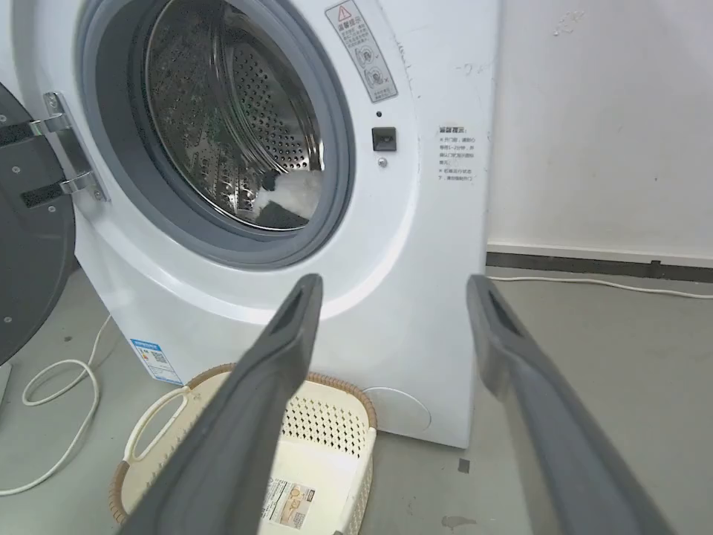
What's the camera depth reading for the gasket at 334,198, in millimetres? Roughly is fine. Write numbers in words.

Three hundred eighty-seven millimetres

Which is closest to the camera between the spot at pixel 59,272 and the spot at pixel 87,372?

The spot at pixel 59,272

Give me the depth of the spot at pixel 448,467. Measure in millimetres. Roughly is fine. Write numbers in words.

Five hundred forty-one millimetres

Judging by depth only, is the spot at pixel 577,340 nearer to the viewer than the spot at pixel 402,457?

Nope

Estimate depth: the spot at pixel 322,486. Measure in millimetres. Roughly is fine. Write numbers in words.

Five hundred forty-six millimetres

